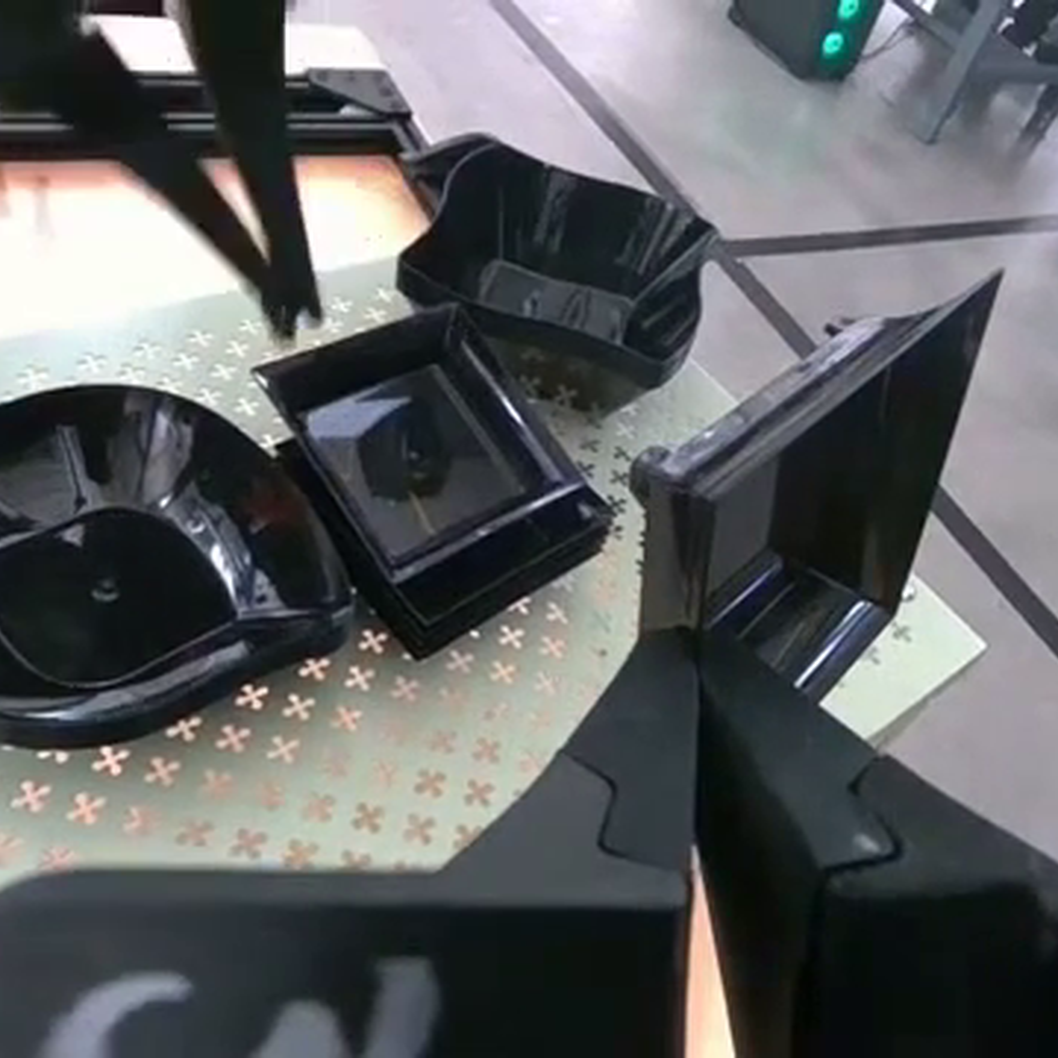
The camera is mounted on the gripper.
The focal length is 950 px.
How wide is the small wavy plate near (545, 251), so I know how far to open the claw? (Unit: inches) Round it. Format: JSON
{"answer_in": 3}
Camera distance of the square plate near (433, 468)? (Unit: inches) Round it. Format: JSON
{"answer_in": 10}
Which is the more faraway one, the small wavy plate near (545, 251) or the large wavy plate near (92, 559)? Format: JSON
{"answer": "small wavy plate"}
